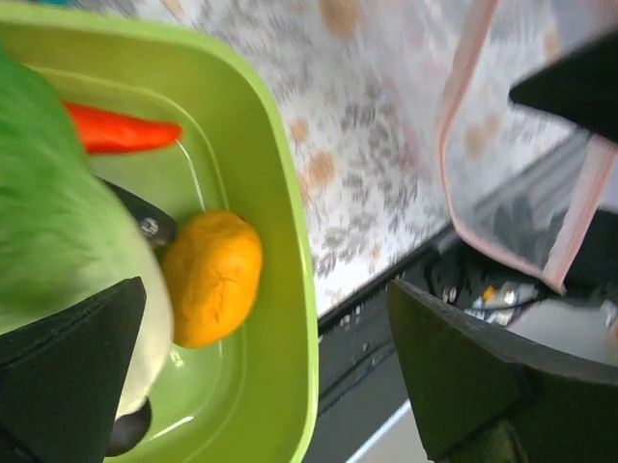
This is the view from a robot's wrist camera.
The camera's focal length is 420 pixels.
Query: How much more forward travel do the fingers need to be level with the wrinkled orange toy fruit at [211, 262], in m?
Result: 0.061
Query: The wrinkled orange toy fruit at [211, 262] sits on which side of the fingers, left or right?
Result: left
